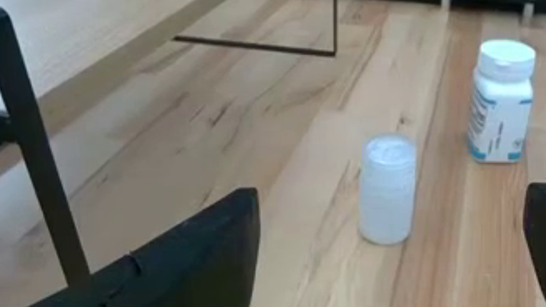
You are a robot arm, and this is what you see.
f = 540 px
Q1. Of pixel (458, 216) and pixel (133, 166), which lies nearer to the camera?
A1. pixel (458, 216)

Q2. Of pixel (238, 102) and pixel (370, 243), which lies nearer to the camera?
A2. pixel (370, 243)

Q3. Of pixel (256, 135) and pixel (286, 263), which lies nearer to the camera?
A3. pixel (286, 263)

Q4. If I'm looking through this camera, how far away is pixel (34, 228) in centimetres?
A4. 37 cm

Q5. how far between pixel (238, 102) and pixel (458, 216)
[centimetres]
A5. 24 cm

